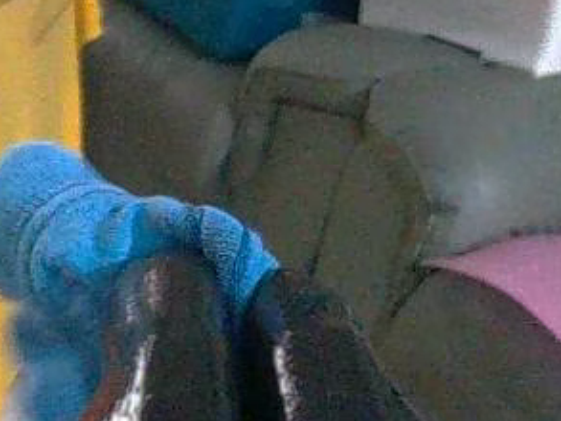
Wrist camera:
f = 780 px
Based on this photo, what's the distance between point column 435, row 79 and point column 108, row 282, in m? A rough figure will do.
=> 0.93m
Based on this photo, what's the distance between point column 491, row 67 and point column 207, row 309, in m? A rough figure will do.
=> 1.04m
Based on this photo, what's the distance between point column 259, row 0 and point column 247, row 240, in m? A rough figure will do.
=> 1.08m
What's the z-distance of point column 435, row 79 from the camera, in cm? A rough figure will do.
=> 99cm
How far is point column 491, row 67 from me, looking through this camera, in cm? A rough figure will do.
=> 107cm
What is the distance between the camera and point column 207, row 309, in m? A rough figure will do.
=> 0.08m
